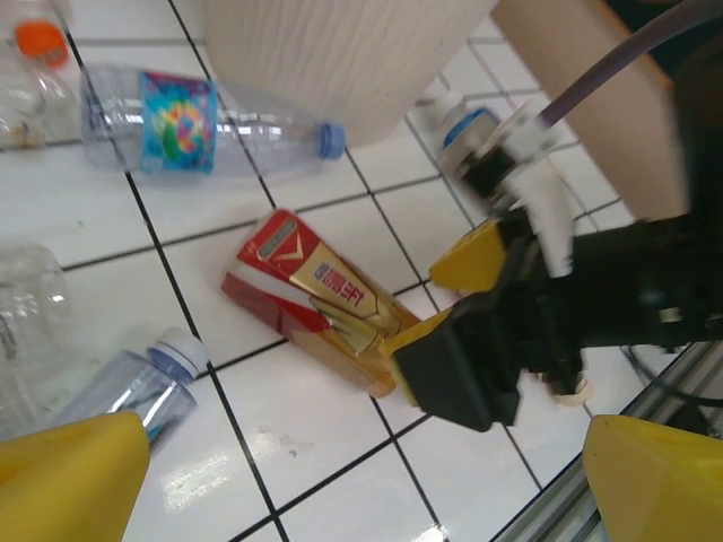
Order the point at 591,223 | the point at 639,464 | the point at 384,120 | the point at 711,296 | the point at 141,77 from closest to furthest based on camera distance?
the point at 639,464 → the point at 711,296 → the point at 141,77 → the point at 384,120 → the point at 591,223

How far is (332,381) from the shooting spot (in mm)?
333

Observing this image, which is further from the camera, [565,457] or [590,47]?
[590,47]

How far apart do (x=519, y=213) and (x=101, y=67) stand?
28.5 cm

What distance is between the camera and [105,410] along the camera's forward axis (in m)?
0.241

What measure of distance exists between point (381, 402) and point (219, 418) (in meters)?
0.119

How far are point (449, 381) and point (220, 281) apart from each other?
0.194m

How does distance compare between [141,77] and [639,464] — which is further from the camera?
[141,77]

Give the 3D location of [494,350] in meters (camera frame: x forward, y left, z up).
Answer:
(0.191, -0.058, -0.033)

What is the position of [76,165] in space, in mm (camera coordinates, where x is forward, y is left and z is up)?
(323, 207, 79)

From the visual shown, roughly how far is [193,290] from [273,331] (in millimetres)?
64

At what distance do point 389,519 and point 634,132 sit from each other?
63.4cm

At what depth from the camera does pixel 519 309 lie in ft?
0.644

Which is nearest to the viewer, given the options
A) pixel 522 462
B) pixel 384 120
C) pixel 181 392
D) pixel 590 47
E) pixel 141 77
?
pixel 181 392

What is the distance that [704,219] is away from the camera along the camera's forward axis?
0.154 m

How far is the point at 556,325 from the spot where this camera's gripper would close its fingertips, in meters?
0.130

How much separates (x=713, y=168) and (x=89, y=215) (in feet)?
1.135

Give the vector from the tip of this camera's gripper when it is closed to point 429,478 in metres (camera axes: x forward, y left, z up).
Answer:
(0.237, -0.051, -0.118)

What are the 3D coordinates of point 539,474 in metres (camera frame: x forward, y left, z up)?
(0.372, -0.151, -0.169)

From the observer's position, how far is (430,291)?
0.408 meters

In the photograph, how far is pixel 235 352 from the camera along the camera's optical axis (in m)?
0.313

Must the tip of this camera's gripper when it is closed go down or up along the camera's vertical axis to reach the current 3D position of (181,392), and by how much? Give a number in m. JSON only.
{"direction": "down", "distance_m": 0.032}

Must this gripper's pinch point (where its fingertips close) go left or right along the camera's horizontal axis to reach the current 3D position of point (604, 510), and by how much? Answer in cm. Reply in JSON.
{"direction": "right", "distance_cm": 4.7}

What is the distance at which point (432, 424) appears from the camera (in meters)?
0.351

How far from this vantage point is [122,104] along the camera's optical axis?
0.286 metres

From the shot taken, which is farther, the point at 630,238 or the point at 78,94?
the point at 78,94

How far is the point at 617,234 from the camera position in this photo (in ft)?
0.667
